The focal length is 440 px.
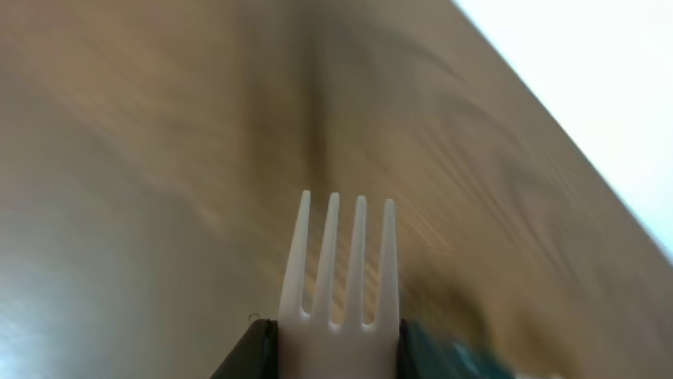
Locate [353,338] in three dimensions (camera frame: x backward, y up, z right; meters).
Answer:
(-0.094, -0.032, 0.004)

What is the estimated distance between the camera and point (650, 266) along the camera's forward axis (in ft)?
2.00

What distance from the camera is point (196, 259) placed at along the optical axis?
351 mm

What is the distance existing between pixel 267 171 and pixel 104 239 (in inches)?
5.44

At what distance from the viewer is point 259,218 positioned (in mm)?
376

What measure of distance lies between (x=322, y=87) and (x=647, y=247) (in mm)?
512

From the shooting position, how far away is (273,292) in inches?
14.83

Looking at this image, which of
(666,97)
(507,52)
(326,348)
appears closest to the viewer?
(326,348)

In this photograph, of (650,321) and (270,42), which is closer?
(270,42)

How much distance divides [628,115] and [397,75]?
262 millimetres

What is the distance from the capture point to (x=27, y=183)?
0.30m

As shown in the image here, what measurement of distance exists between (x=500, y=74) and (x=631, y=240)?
299 mm

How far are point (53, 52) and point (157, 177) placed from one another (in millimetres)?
117

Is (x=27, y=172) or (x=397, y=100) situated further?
(x=397, y=100)

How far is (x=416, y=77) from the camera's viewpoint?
0.46m

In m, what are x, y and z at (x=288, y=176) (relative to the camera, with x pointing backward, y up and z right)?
(-0.390, 0.011, -0.043)

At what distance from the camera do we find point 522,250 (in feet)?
1.67

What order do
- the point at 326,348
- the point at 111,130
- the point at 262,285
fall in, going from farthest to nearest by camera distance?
the point at 262,285
the point at 111,130
the point at 326,348

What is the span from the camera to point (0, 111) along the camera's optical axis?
29.9 cm

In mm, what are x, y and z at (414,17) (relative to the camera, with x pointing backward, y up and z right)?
(-466, 181, 82)

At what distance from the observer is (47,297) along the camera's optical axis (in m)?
0.30

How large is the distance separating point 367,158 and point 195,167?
0.16 m

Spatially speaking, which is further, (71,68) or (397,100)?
(397,100)
